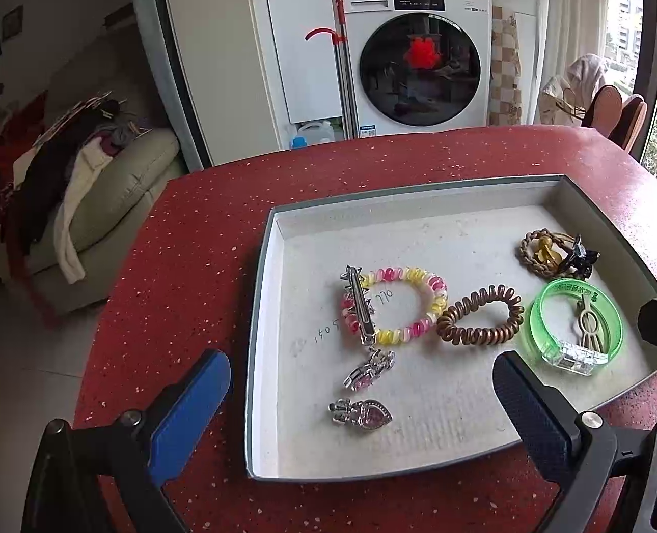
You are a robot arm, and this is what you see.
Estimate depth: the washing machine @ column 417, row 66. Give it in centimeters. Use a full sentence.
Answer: The estimated depth of the washing machine @ column 417, row 66 from the camera is 99.7 cm.
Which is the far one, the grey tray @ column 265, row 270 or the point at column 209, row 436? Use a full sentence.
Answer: Ranking the grey tray @ column 265, row 270 and the point at column 209, row 436 by depth, the farther comes out as the grey tray @ column 265, row 270.
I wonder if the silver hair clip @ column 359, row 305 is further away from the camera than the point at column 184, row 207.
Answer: Nope
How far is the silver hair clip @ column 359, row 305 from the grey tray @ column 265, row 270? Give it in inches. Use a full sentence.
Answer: The Euclidean distance from the silver hair clip @ column 359, row 305 to the grey tray @ column 265, row 270 measures 2.8 in.
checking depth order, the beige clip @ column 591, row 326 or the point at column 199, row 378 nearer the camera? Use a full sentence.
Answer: Of the beige clip @ column 591, row 326 and the point at column 199, row 378, the camera is closer to the point at column 199, row 378.
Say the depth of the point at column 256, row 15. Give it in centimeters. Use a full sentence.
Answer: In camera coordinates, the point at column 256, row 15 has a depth of 69.9 cm.
